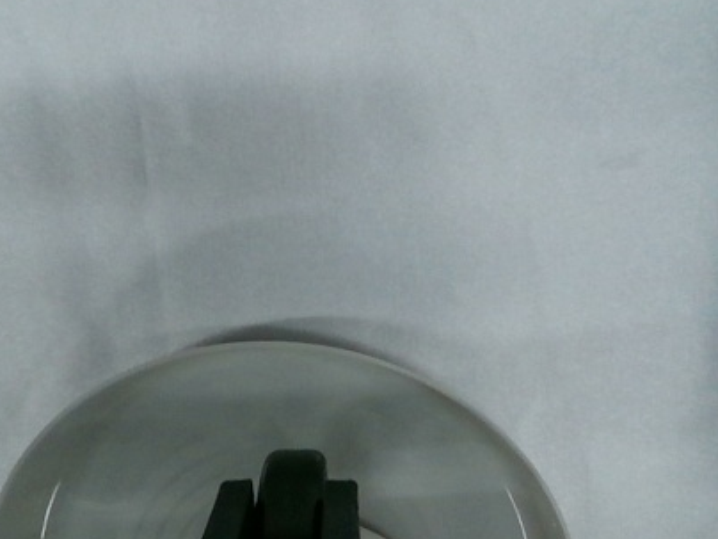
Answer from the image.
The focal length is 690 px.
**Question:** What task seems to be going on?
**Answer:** The gripper seems to be reaching over a plate, perhaps to pick up or place something on it.

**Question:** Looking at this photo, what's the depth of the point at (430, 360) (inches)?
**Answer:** 8.0 inches

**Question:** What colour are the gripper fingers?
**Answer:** Black

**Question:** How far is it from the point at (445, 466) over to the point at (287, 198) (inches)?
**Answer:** 3.6 inches

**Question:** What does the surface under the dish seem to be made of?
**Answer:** Fabric

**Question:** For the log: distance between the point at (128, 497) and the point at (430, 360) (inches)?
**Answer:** 3.9 inches

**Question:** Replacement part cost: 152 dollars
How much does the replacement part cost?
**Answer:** 152 dollars

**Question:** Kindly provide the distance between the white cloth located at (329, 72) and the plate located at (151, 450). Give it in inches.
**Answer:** 4.7 inches

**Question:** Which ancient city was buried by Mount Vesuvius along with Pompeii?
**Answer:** Herculaneum was also buried when Vesuvius erupted in 79 AD.

